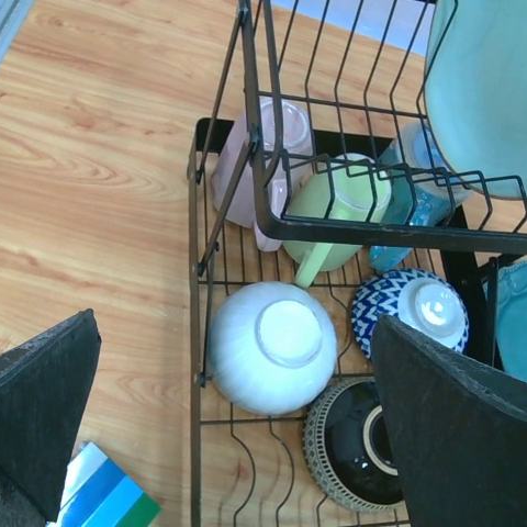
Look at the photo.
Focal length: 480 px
Suppose the blue patterned bowl seen at (406, 293) moved straight down the image without any sideways drift. Would it end up in the left half of the frame?
no
To drag the dark bowl seen at (345, 439) toward the centre of the photo, which way should it be pulled, right or left?
left
